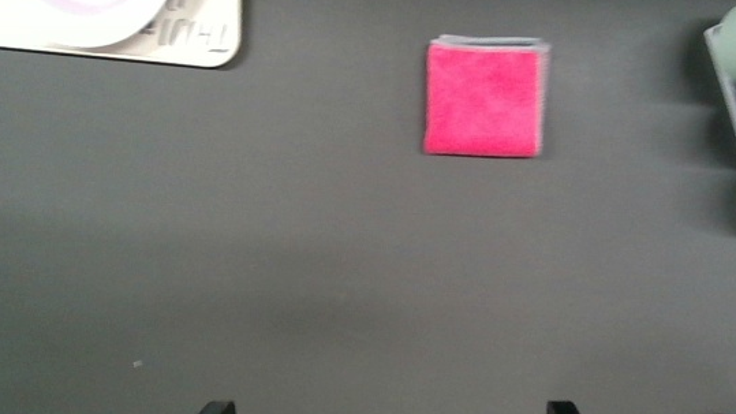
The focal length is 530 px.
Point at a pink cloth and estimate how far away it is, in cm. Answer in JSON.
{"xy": [486, 84], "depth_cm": 54.7}
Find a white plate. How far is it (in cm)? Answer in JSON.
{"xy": [86, 15], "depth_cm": 57.3}
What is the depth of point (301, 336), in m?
0.639
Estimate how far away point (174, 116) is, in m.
0.592
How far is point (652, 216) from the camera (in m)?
0.583
